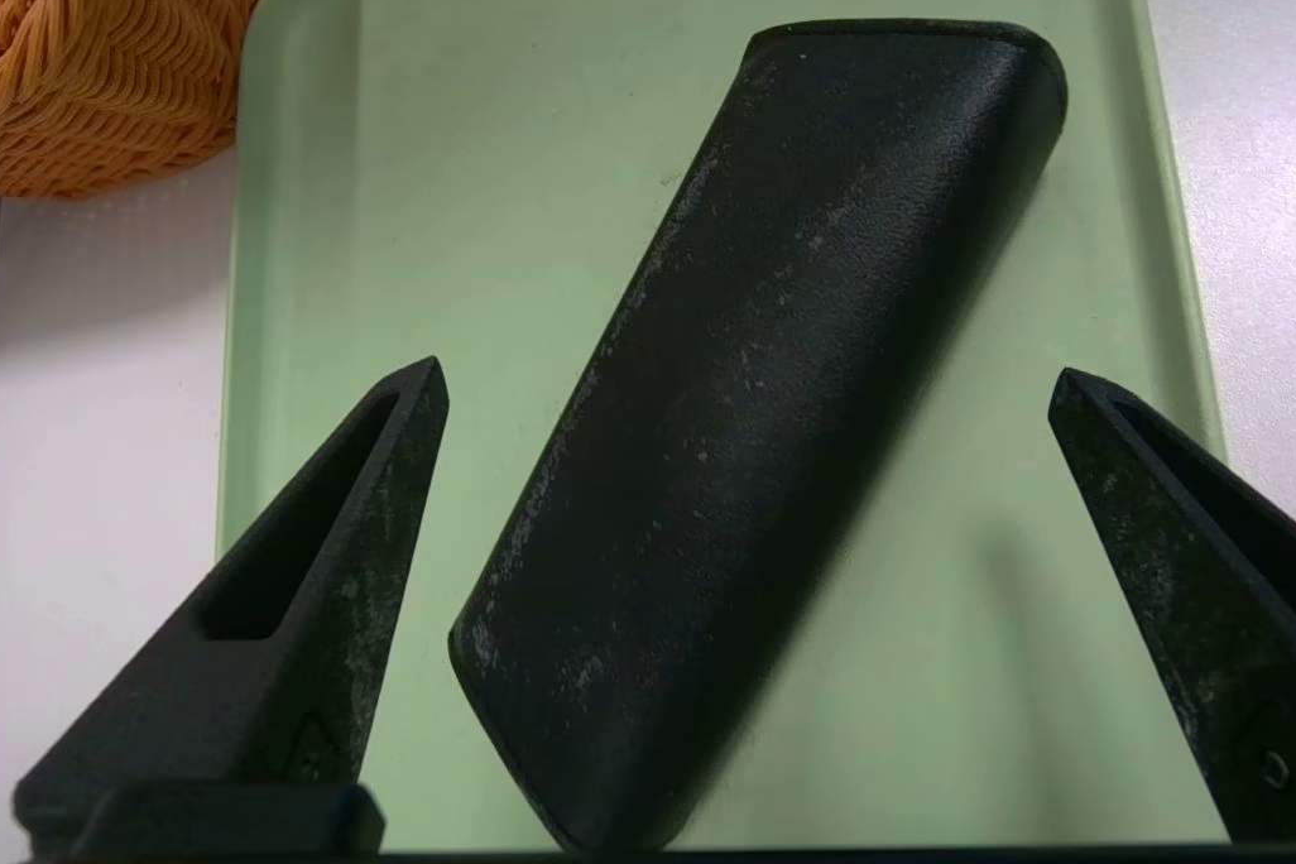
The width across the black oblong case works out to 0.066 metres.
The actual length of the black oblong case is close to 0.175 metres.
The green tray sits 0.250 metres from the camera.
